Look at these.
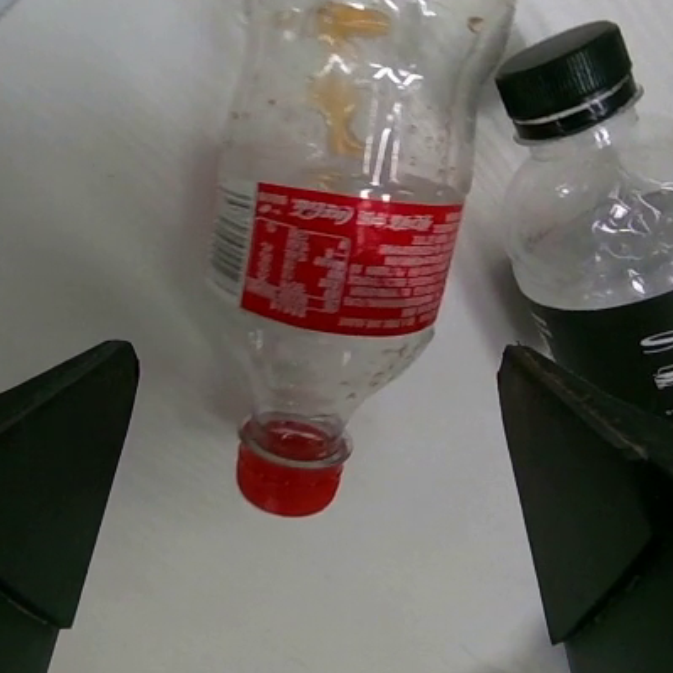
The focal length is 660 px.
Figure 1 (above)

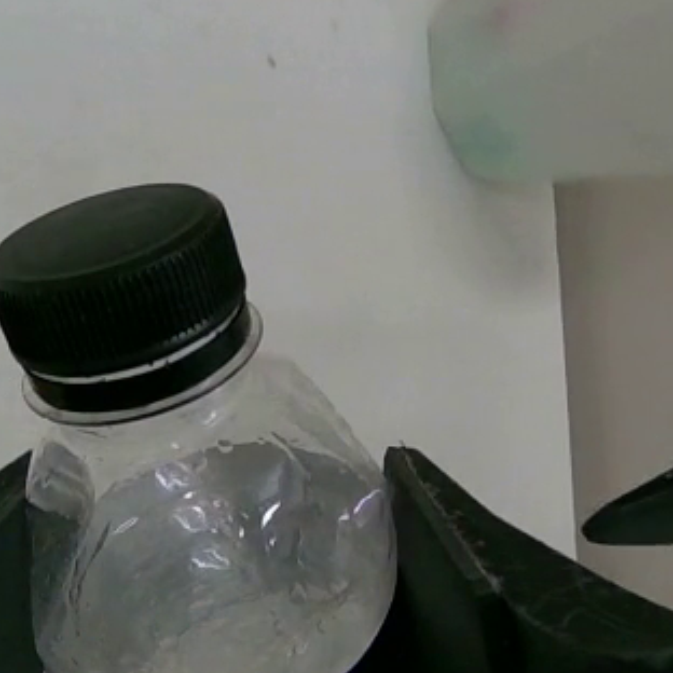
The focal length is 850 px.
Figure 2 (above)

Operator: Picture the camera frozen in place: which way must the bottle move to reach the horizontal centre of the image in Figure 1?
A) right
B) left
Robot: B
